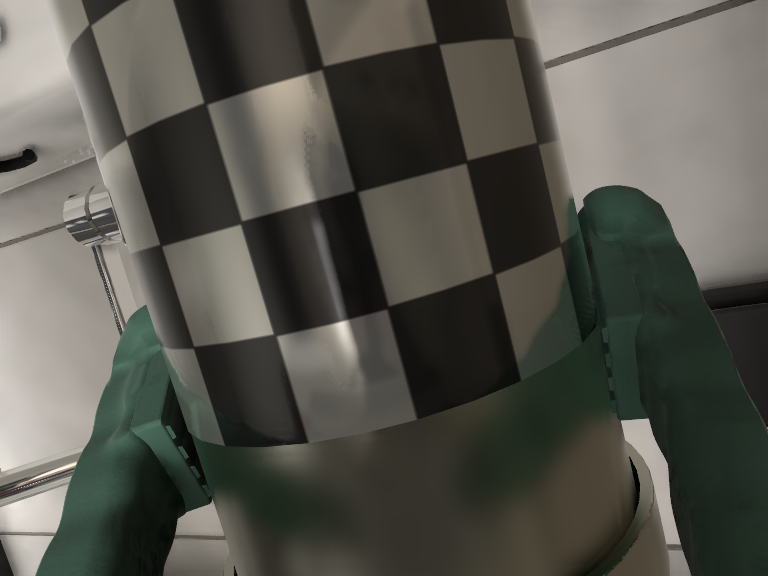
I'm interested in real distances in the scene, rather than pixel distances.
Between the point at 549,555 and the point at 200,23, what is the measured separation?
0.087 m

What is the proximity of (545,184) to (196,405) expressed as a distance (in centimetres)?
6.3

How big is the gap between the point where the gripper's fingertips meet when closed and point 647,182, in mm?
254

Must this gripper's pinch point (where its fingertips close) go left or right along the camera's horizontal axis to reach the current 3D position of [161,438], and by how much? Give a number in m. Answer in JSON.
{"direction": "left", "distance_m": 0.039}

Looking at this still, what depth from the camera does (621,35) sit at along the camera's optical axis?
32.5 centimetres

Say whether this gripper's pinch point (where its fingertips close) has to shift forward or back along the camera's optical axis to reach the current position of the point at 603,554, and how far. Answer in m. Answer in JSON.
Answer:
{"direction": "back", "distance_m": 0.039}

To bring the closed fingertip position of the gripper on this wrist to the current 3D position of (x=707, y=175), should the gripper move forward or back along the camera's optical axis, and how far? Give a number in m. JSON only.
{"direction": "forward", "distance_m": 0.189}

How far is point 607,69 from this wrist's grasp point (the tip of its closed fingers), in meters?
0.259

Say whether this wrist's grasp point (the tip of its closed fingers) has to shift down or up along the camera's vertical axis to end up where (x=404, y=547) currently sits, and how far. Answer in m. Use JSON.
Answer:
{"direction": "down", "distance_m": 0.032}

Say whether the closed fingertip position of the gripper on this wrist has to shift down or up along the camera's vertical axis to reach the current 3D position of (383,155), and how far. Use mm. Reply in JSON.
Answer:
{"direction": "up", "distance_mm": 21}

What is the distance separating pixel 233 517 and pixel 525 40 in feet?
0.287

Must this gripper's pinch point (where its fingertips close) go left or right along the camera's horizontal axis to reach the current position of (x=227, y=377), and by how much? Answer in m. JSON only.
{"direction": "left", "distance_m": 0.023}

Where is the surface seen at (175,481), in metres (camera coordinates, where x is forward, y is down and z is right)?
(0.110, 0.034, -0.037)

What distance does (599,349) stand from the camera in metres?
0.104

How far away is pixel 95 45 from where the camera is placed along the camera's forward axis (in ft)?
0.279

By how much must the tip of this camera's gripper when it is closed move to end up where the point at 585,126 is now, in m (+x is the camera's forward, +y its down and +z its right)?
(0.207, -0.093, 0.111)

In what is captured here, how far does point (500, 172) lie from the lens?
86 millimetres

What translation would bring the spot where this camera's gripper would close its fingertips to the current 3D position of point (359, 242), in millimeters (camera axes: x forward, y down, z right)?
(-56, -10, -4)

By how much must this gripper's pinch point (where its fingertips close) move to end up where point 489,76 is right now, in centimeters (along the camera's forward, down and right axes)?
(-5.1, -3.3, 1.4)

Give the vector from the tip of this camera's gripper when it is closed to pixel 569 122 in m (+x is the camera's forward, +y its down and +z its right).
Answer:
(0.210, -0.096, 0.103)
